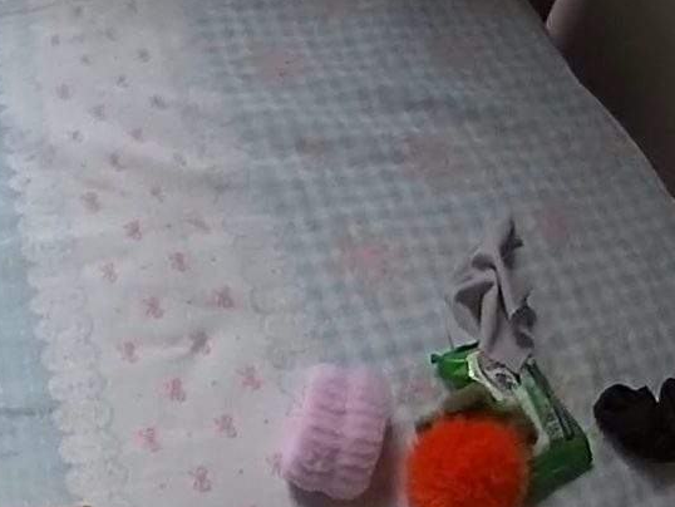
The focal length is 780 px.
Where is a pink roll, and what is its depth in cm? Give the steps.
Pixel: (334, 431)
Opposite edges: (319, 492), (354, 370)
Size in the image = sqrt((354 - 319)^2 + (492 - 370)^2) = 127 px
Real size ≈ 7.7 cm
Depth = focal length * real size / size in the image = 780 * 7.7 / 127 = 47.3 cm
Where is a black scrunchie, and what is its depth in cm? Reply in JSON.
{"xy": [648, 418], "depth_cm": 46.8}
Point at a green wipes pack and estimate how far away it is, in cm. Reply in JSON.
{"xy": [538, 416], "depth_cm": 46.8}
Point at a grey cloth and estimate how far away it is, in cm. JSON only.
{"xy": [491, 296], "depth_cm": 50.3}
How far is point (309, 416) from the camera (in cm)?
44.7
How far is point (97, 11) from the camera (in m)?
0.655
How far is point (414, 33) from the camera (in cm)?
68.1
